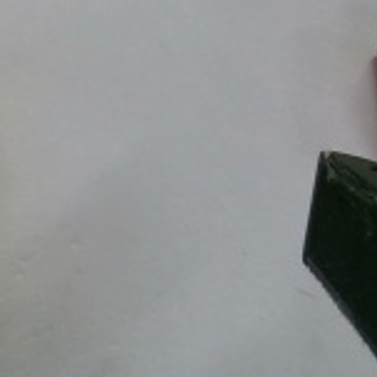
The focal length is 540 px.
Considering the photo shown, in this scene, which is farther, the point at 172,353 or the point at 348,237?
the point at 172,353

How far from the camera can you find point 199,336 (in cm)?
16.1

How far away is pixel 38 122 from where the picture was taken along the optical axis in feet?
0.58

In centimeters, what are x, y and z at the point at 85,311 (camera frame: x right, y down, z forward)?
(-3.0, 3.5, 15.2)

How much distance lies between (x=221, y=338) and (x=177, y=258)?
0.090 feet

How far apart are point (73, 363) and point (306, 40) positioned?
0.17 metres

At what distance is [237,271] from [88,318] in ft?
0.17

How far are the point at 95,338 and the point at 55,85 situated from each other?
0.299 feet

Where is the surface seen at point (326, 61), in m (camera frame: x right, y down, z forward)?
(0.058, -0.055, 0.246)

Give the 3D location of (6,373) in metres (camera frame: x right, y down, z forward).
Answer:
(-0.048, 0.049, 0.136)

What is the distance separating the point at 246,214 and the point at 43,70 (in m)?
0.09

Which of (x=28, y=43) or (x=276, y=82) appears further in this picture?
(x=276, y=82)

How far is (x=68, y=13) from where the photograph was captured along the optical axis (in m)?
0.21

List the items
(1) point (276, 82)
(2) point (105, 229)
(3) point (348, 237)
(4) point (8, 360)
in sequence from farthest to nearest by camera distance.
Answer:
1. (1) point (276, 82)
2. (2) point (105, 229)
3. (4) point (8, 360)
4. (3) point (348, 237)

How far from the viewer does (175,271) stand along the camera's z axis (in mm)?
169

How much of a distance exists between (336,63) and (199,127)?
8.1 centimetres

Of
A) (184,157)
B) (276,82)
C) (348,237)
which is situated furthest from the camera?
(276,82)

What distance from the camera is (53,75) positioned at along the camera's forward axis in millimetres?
190

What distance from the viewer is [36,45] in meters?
0.20

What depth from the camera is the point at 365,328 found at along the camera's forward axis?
0.315 ft

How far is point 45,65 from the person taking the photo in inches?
7.54

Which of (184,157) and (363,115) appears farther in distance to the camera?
(363,115)

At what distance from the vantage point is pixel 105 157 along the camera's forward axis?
0.18m
